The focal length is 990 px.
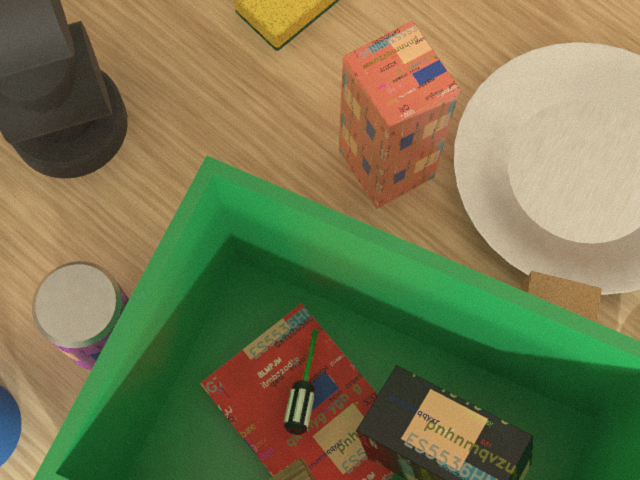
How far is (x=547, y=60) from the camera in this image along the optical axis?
982mm

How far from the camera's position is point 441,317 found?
807 mm

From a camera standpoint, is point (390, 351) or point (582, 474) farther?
point (390, 351)

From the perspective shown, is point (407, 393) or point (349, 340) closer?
point (407, 393)

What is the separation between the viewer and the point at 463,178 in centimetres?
94.0

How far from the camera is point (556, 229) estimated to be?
0.941 meters

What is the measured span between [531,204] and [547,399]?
0.615 ft

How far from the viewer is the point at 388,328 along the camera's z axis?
0.912 metres

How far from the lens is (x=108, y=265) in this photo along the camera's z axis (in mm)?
934

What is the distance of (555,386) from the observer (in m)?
0.846

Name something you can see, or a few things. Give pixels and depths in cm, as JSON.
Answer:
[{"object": "book", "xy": [266, 395], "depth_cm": 88.0}, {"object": "can", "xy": [78, 309], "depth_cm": 80.8}]

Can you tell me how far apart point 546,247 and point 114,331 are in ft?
1.426

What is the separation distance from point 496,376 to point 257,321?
225 millimetres

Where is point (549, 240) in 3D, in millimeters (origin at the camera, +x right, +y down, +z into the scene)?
(218, 0, 935)

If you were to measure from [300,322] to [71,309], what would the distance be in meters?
0.209

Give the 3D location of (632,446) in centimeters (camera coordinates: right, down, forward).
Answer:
(22.6, 14.9, 71.2)

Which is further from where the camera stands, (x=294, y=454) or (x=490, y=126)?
(x=490, y=126)

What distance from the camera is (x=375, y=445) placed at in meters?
0.789
